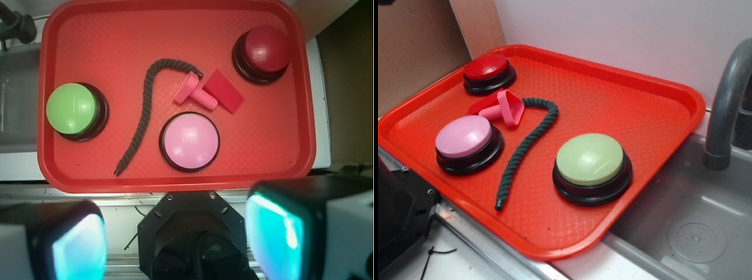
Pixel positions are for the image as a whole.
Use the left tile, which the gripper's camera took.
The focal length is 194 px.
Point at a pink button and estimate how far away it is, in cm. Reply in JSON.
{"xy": [190, 141], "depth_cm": 25.2}
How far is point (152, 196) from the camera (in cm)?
28.2
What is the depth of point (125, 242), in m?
0.28
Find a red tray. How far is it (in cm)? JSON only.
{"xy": [116, 35], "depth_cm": 29.5}
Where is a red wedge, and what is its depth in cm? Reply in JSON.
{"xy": [225, 90], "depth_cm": 27.8}
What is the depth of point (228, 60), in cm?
29.6
